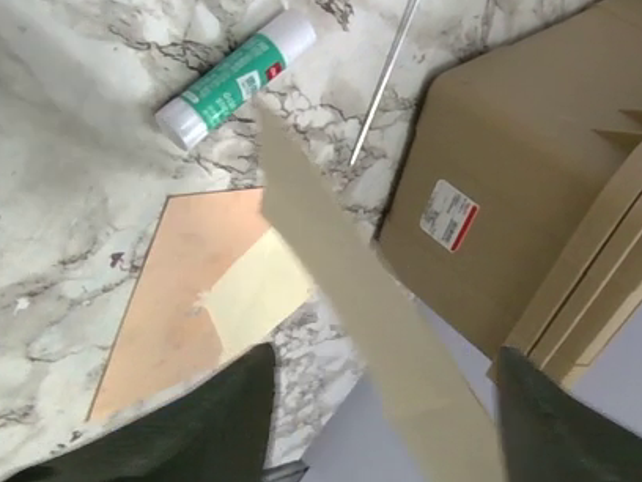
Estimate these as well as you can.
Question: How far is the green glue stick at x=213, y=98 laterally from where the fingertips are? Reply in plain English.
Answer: The horizontal offset in the image from the tool tip to the green glue stick at x=213, y=98 is 7.8 centimeters to the left.

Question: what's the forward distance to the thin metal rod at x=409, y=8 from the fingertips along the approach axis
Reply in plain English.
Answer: The forward offset of the thin metal rod at x=409, y=8 from the gripper's fingertips along the approach axis is 28.6 centimeters.

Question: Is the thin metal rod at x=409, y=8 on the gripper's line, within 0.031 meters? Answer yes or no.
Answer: no

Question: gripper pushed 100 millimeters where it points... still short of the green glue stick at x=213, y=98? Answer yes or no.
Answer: yes

